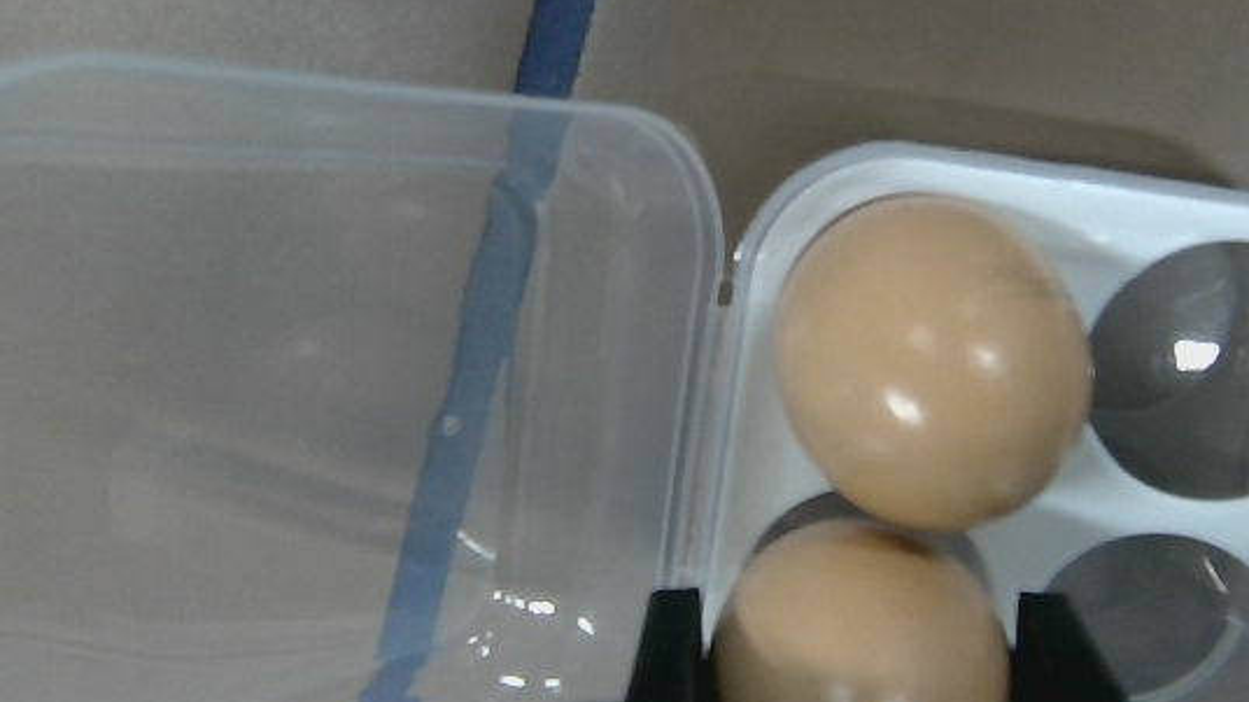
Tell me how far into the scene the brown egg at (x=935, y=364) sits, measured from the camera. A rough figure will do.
12cm

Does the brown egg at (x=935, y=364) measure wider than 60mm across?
no

